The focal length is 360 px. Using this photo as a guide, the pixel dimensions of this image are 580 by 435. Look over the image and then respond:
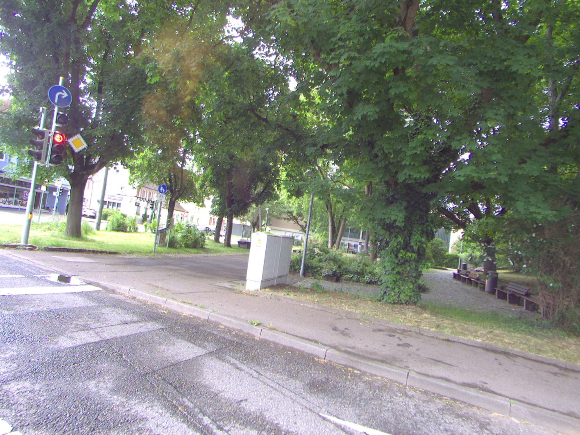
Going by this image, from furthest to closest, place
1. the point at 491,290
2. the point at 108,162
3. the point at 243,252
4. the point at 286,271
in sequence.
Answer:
the point at 243,252
the point at 491,290
the point at 108,162
the point at 286,271

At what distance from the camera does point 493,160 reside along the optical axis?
6069mm

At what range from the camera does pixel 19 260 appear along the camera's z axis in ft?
28.1

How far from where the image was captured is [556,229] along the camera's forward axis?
21.8ft

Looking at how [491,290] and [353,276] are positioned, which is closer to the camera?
[353,276]

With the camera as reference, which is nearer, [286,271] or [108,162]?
[286,271]

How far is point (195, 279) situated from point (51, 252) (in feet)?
16.4

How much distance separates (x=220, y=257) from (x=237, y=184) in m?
8.20

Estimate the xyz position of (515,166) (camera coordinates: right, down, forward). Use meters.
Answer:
(3.89, -0.84, 6.27)

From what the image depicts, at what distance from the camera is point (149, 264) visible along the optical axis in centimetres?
1161

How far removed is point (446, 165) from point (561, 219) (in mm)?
2425

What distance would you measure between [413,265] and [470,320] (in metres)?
1.73

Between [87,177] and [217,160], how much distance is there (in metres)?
7.86

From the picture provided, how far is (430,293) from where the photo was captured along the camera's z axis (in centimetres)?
1460

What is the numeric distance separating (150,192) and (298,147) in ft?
193

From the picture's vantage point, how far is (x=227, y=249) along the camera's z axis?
24.3m

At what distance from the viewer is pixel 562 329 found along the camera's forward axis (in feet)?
25.7

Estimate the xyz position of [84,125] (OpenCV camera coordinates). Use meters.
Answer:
(-8.22, -3.53, 14.26)

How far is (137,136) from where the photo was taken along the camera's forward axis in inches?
552

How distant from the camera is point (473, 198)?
8.22m

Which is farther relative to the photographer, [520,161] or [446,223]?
[446,223]

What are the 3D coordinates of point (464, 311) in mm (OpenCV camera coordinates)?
(4747, 2461, 9747)

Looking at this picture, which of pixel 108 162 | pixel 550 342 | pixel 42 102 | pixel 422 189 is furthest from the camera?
pixel 108 162
